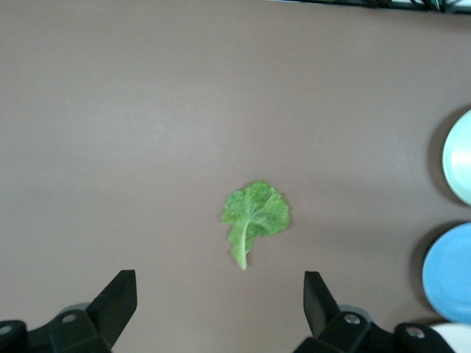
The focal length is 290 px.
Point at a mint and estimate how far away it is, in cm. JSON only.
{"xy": [460, 157], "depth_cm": 52.2}
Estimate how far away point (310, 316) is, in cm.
13.6
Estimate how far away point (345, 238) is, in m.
0.56
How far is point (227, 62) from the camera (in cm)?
55.5
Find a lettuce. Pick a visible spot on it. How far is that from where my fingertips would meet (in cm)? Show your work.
Where the fingertips would meet: at (219, 287), depth ≈ 16.4 cm
Lettuce: at (255, 215), depth ≈ 55.5 cm
Forward = object depth − fingertip depth = 55.5 − 16.4 = 39.1 cm
Right of the fingertips ≈ 4.5 cm
Down from the fingertips ≈ 0.7 cm
Distance = √(forward² + right² + down²) = √(39.1² + 4.5² + 0.7²) = 39.4 cm
